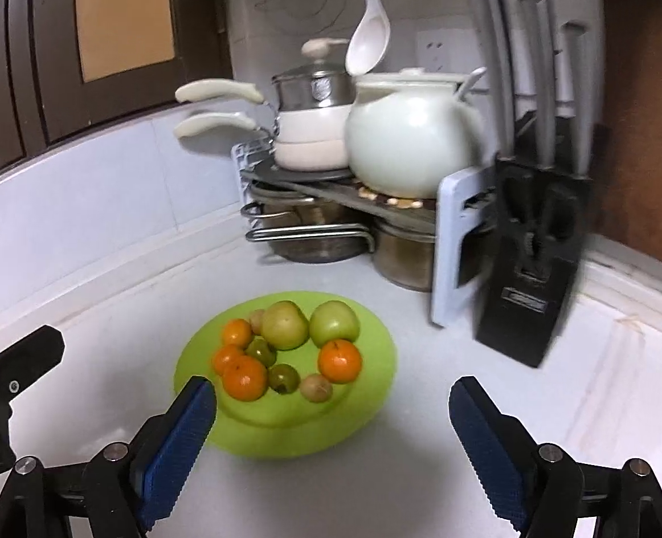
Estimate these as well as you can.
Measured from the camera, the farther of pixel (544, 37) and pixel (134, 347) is pixel (134, 347).
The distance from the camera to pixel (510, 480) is 6.5 centimeters.
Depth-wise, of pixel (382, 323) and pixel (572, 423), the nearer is pixel (572, 423).
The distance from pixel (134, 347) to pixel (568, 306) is 48.6 centimeters.
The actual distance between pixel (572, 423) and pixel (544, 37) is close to 30.3 centimeters.
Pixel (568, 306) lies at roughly 27.9 centimeters from the camera.
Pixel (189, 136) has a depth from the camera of 50.2 centimeters.
